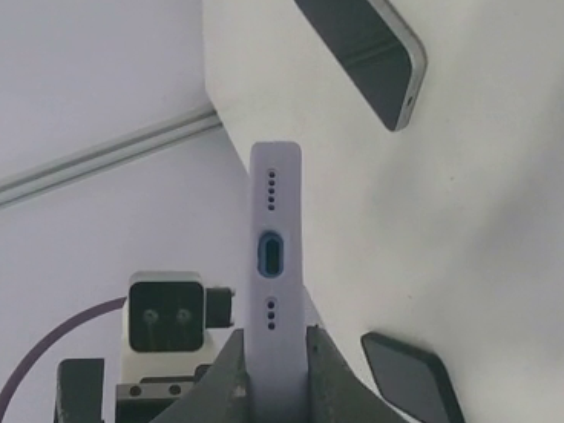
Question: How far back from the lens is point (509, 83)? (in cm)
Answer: 28.0 cm

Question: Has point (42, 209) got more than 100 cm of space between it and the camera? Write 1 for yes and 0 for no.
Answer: 0

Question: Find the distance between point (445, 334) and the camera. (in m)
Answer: 0.439 m

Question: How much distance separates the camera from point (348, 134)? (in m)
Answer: 0.467 m

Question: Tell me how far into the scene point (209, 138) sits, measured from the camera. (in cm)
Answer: 91.8 cm

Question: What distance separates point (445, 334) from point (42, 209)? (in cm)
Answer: 62.2 cm

